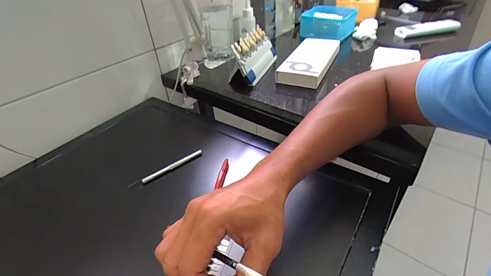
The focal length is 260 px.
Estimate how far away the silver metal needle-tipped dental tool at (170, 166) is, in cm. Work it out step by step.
Edges: (128, 187), (201, 150)
Real span across the line of sight ~ 14.7 cm
Span in the image = sqrt((201 - 128)**2 + (187 - 150)**2) = 82 px
Distance = focal length * real span / span in the image = 260 * 14.7 / 82 = 46.6 cm
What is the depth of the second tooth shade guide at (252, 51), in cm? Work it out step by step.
Edges: (253, 28), (253, 86)
Real span across the line of sight ~ 13.7 cm
Span in the image = 86 - 28 = 58 px
Distance = focal length * real span / span in the image = 260 * 13.7 / 58 = 61.4 cm
